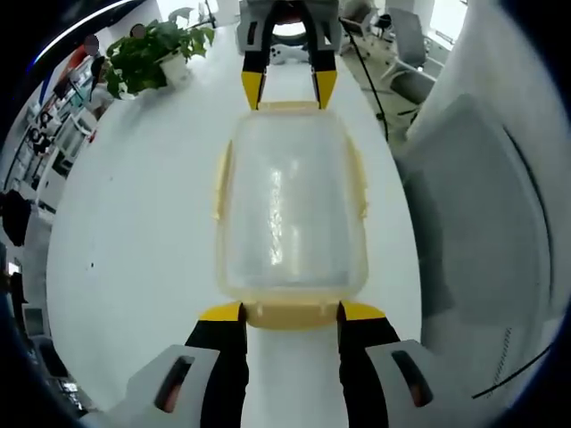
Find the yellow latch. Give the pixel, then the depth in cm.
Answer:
(291, 313), 11.1 cm

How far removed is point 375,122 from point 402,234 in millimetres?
216

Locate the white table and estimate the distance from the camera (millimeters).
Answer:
[134,232], 242 millimeters

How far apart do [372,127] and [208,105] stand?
0.352 metres

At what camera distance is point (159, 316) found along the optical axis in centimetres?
19.1

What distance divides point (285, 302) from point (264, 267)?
0.081 metres

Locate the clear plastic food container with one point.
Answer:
[291,214]

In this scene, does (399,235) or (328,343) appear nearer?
(328,343)

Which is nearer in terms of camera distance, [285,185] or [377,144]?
[285,185]

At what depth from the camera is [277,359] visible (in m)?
0.171

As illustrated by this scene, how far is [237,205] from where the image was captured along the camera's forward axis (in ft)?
0.690

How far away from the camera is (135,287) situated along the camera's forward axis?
206 millimetres

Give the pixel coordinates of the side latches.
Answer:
(219, 183)

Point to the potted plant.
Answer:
(147, 53)

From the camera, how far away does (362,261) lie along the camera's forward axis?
0.203 meters

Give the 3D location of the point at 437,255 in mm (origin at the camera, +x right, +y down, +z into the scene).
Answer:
(206, 57, 201)

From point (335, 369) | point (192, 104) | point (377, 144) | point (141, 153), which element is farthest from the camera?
point (192, 104)

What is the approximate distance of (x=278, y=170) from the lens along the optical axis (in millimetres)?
222

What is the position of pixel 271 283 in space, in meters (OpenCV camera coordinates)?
(-0.019, 0.070, 0.182)

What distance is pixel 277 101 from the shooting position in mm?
333

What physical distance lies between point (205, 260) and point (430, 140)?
354mm

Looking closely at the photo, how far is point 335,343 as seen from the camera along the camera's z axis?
0.576 feet
